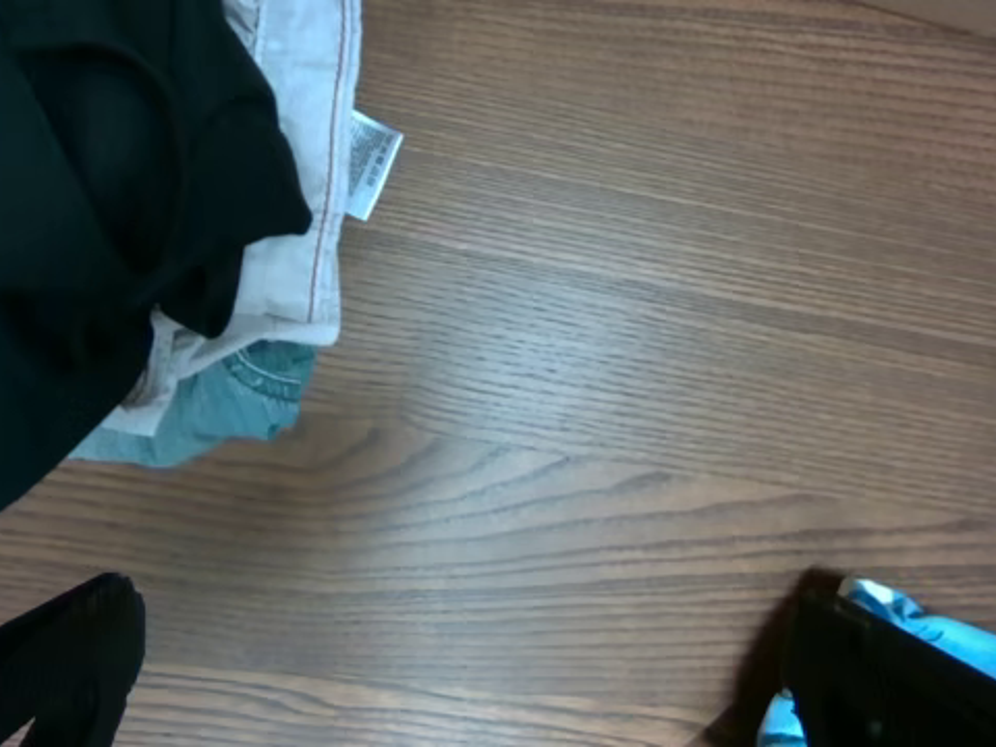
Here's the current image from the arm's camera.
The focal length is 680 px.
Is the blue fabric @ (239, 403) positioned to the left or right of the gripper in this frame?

left

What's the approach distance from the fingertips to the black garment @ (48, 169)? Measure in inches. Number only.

4

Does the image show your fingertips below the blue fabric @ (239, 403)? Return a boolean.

True

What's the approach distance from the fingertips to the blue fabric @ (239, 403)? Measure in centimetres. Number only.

16

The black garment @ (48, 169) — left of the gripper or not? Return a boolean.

True

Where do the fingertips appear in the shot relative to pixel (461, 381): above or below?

Below

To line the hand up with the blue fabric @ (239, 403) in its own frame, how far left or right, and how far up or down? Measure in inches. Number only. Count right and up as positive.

(-3, -2)

